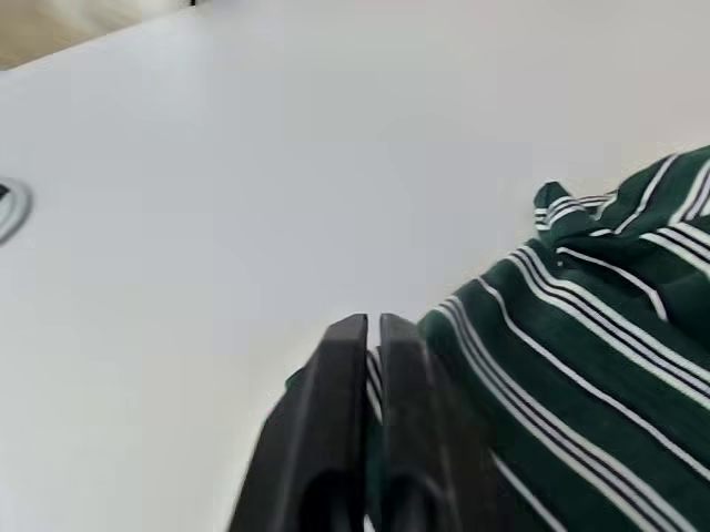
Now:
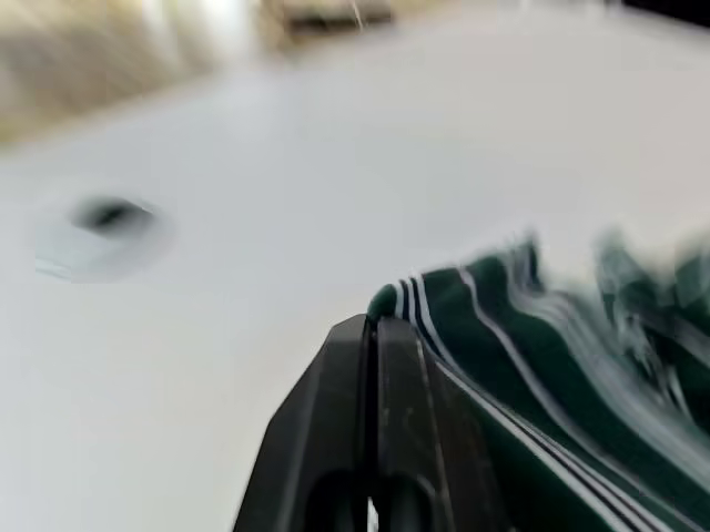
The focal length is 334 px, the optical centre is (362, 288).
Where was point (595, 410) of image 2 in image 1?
[497, 339]
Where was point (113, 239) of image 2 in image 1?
out of view
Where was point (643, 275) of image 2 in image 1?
[553, 186]
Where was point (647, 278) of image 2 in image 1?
[557, 189]
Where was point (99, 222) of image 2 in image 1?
out of view
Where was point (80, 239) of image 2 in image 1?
out of view
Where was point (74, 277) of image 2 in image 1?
out of view
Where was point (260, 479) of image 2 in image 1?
on the gripper
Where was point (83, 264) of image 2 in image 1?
out of view
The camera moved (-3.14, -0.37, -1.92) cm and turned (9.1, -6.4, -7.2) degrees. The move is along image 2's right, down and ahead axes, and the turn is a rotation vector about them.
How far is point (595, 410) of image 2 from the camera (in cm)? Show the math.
Match in image 1: (497, 339)
Lens distortion: small
Corrected for the turn = (497, 339) rotated by (-9.1, 6.4, 7.2) degrees = (538, 420)
Shift in x = 538 − 595 = -57 px
Pixels from centre = 538 − 362 = 176 px
Depth = (focal length × move right − pixels from centre × move ahead) / shift = (334 × (-3.14) − 176 × (-1.92)) / (-57) = (-1048.76 − (-337.92)) / (-57) = -710.84 / (-57) = 12.5 cm
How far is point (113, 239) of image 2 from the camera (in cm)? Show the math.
Match in image 1: out of view, so can't triangulate
Depth by eye ≈ 19.2 cm
